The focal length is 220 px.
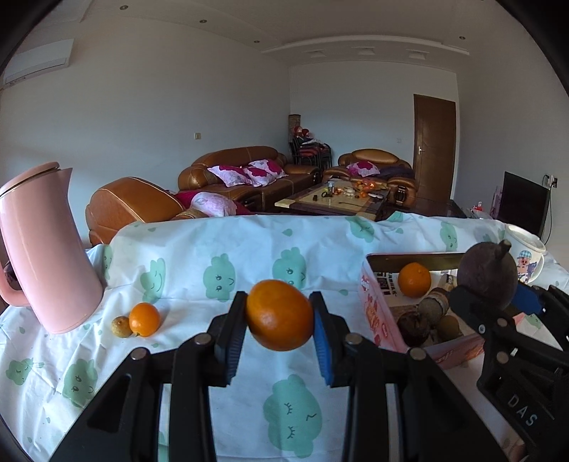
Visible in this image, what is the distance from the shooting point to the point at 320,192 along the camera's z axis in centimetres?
200.4

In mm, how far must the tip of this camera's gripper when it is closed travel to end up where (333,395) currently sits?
101

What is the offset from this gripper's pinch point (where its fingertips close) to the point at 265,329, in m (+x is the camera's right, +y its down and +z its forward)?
(-0.005, 0.004, -0.037)

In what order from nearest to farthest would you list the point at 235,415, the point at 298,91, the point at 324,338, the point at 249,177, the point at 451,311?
the point at 324,338
the point at 235,415
the point at 451,311
the point at 249,177
the point at 298,91

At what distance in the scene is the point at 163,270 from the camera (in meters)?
0.265

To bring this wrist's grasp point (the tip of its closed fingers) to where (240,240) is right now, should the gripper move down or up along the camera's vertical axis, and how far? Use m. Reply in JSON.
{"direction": "up", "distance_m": 0.039}

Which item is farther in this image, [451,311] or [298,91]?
[298,91]

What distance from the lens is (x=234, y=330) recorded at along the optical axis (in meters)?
0.085

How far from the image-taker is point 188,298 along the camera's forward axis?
0.841 feet

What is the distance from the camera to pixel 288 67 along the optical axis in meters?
3.690

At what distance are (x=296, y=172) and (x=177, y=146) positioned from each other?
1898 mm

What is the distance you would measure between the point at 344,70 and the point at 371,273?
190.26 inches

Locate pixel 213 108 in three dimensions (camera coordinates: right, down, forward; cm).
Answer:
(-90.6, -188.7, 254.3)

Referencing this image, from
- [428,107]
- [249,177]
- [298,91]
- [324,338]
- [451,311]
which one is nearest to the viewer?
[324,338]

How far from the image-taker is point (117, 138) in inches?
61.97

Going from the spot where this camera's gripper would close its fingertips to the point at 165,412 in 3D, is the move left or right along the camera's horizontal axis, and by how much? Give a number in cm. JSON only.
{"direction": "left", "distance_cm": 7.7}

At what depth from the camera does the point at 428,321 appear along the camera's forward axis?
17.7 centimetres

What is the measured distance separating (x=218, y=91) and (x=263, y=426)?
3427 mm

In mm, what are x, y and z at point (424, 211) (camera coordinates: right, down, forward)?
(2373, -506, 2936)

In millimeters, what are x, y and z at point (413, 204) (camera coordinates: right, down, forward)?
(2094, -599, 2873)

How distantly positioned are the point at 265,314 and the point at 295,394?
10.5 cm

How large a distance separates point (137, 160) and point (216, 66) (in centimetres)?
184.5

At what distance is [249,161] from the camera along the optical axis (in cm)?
295.6

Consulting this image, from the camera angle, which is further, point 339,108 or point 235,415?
point 339,108

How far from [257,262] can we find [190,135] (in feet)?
8.988

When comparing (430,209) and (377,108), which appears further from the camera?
(377,108)

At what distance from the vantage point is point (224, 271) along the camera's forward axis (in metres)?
0.281
